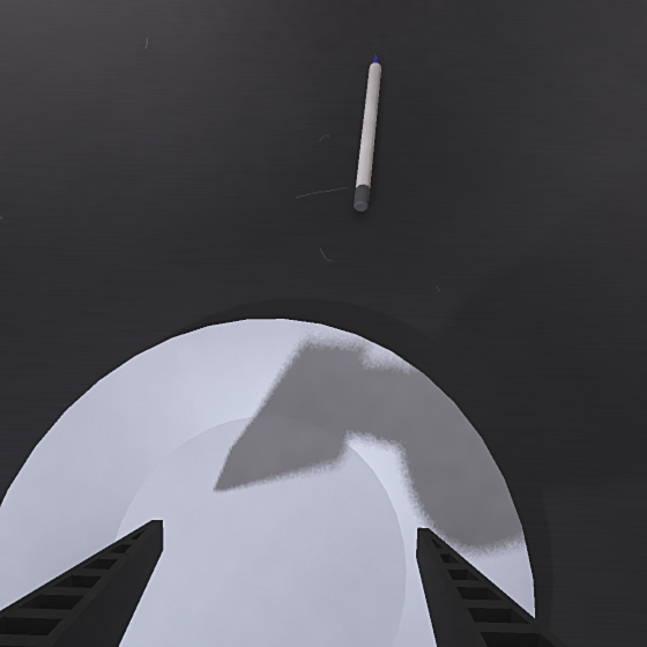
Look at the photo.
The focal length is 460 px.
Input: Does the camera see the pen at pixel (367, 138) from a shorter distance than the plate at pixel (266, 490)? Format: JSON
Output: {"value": false}
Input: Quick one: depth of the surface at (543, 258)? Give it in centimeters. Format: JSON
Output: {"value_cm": 23.6}
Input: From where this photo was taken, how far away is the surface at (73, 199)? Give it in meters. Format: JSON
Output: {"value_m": 0.256}
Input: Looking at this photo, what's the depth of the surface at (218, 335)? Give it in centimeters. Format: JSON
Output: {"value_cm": 20.0}
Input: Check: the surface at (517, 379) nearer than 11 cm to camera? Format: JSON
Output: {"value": false}
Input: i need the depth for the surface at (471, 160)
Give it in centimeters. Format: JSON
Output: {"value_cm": 27.0}
